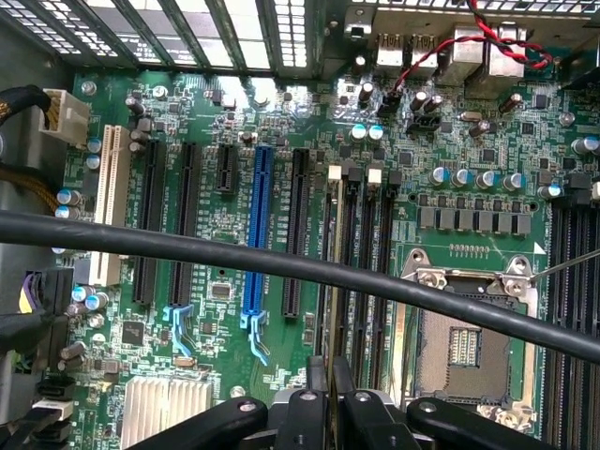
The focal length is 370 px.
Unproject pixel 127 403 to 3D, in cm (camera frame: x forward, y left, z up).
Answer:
(19.5, 9.2, -9.3)

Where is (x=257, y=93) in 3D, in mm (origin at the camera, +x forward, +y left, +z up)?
(211, 24, 78)

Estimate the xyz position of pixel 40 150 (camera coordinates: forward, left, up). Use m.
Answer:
(0.203, 0.144, 0.044)

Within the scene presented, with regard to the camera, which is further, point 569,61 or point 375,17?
point 569,61

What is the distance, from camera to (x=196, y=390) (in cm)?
19.8

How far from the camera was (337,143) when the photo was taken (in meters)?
0.21

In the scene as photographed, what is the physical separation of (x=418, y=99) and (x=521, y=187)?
7.6 centimetres

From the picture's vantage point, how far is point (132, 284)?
0.21 meters

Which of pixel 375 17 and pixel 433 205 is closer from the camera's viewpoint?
pixel 375 17

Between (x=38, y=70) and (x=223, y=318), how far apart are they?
0.17 m

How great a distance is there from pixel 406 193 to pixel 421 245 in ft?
0.10

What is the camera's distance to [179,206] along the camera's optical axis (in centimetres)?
20.2

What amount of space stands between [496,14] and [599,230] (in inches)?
4.94

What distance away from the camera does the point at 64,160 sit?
0.21 m

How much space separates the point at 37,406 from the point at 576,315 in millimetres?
295

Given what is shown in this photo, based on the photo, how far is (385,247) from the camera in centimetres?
20.3

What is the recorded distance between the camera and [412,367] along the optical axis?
20.0 centimetres

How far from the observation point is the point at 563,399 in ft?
0.65

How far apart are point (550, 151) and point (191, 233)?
206 mm

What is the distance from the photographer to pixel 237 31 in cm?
17.1
